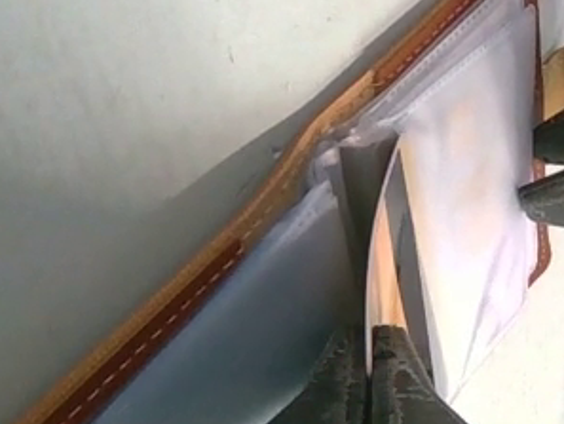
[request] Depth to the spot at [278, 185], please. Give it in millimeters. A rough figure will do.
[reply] 138
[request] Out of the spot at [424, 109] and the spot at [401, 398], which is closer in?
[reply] spot at [401, 398]
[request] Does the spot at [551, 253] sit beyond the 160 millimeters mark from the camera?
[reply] yes
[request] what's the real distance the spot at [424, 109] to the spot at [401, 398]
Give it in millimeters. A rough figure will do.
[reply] 73
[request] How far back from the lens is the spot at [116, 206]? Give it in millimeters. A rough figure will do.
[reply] 117
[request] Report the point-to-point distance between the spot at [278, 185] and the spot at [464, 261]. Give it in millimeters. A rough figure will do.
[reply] 65
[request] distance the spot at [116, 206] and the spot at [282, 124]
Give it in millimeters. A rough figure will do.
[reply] 33
